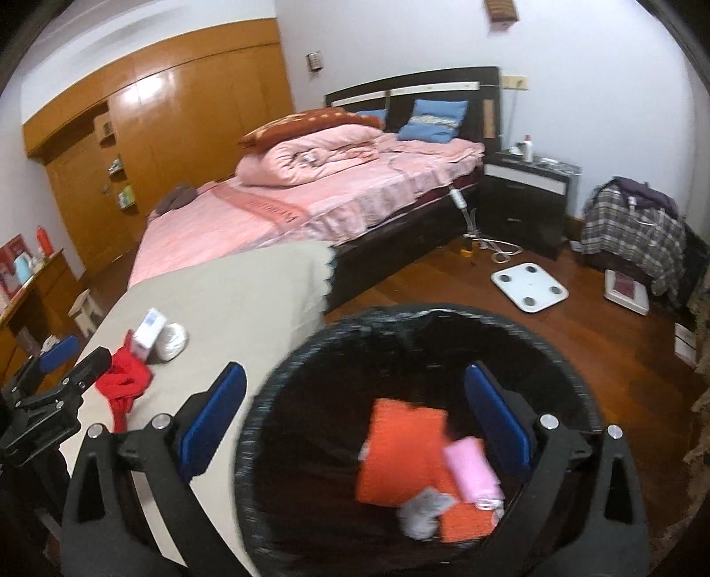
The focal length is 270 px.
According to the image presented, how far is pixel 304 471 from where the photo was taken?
0.709 ft

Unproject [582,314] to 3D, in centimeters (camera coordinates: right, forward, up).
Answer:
(93.5, 82.7, -10.0)

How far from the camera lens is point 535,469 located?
0.04 m

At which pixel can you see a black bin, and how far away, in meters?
[529,357], 0.246 meters

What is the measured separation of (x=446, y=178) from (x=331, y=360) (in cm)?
127.2

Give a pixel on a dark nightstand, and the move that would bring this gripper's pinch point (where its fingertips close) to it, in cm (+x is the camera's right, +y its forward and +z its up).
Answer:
[527,190], offset (84.4, 94.8, 52.8)

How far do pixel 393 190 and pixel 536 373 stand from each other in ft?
3.31

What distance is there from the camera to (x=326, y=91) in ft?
7.68

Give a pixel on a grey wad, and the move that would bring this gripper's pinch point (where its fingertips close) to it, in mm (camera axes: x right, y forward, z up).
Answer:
(424, 510), offset (75, 93, -208)

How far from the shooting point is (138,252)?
1.00 metres

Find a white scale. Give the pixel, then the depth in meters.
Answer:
(529, 286), 1.018 meters

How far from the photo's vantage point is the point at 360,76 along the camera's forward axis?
189.7 cm

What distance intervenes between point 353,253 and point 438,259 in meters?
0.48

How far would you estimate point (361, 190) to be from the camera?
1028mm

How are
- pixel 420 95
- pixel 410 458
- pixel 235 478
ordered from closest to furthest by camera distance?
1. pixel 235 478
2. pixel 410 458
3. pixel 420 95

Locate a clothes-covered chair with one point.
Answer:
(635, 227)

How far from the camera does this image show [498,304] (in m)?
0.99

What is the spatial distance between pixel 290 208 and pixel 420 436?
87.8 centimetres

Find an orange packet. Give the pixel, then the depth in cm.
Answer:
(399, 453), 28.2 cm

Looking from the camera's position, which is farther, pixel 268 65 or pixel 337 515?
pixel 268 65

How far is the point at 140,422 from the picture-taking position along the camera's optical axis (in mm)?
243

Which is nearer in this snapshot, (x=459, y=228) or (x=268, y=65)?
(x=459, y=228)

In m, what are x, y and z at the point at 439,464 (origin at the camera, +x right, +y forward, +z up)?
(0.099, 0.263, -0.205)
